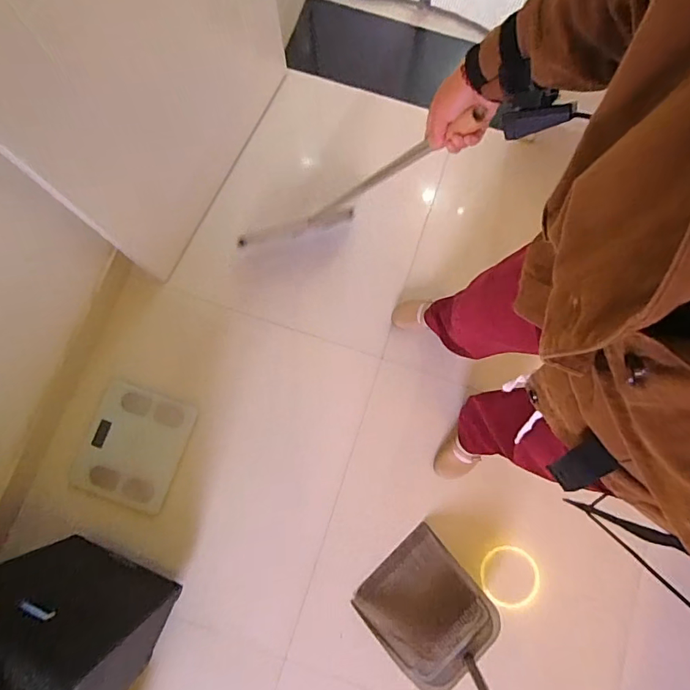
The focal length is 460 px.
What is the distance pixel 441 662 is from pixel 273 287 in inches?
40.15

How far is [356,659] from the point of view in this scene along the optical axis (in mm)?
1165

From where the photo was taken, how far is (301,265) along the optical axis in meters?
1.32

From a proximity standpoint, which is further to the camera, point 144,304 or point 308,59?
point 308,59

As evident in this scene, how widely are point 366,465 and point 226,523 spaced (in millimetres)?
401

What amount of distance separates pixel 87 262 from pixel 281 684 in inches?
46.54

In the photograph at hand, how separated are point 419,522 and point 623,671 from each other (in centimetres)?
67.9

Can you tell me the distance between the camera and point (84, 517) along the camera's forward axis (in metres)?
1.16

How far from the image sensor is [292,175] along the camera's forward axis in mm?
1460

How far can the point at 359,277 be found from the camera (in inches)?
51.95

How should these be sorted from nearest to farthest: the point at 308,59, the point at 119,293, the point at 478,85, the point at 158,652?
the point at 478,85
the point at 158,652
the point at 119,293
the point at 308,59

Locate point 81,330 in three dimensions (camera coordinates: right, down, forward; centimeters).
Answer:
(-69.5, -3.8, 121.3)

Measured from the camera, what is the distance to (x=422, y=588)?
45.11 inches

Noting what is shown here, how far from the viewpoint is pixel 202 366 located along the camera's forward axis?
4.278 feet

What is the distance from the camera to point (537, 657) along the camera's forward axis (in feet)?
4.15

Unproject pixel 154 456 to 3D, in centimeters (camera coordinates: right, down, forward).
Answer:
(-51.6, 30.1, 124.8)

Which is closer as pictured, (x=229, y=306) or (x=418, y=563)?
(x=418, y=563)

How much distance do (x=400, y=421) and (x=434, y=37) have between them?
4.353ft

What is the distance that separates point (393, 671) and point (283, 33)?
1.92 m

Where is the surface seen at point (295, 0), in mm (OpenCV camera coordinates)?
(-162, -1117, 1493)

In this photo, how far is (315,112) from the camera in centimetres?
148.3

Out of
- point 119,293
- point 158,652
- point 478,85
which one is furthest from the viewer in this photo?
point 119,293

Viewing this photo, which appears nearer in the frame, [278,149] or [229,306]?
[229,306]
